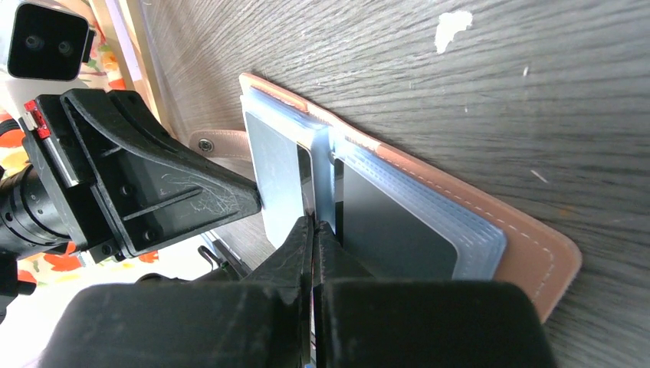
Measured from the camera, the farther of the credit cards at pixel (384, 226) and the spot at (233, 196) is the spot at (233, 196).
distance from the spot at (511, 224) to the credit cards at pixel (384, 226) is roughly 1.6 inches
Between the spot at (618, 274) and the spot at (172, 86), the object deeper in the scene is the spot at (172, 86).
